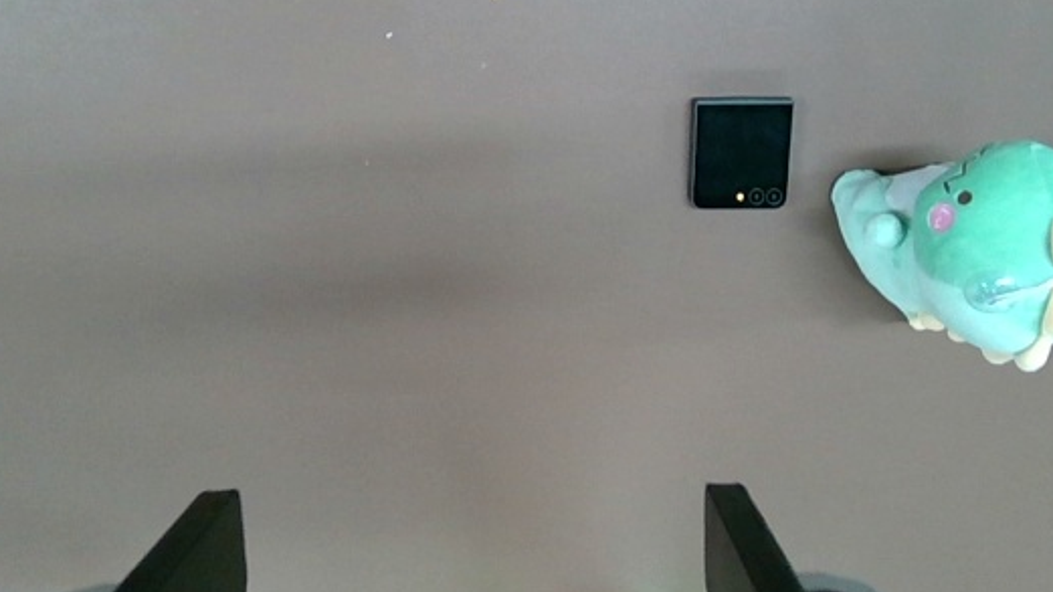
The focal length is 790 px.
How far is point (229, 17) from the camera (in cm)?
57.6
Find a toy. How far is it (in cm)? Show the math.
Pixel: (991, 249)
Endpoints: (963, 160), (1001, 362)
Span in the image = sqrt((1001 - 963)^2 + (362 - 160)^2) = 206 px
Physical span: about 12.4 cm
Distance = focal length * physical span / span in the image = 790 * 12.4 / 206 = 47.6 cm
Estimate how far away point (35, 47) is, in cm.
58.6
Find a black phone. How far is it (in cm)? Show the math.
Pixel: (738, 132)
Endpoints: (739, 206), (742, 97)
Span in the image = sqrt((742 - 739)^2 + (206 - 97)^2) = 109 px
Physical span: about 8.2 cm
Distance = focal length * physical span / span in the image = 790 * 8.2 / 109 = 59.4 cm
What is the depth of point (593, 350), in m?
0.634
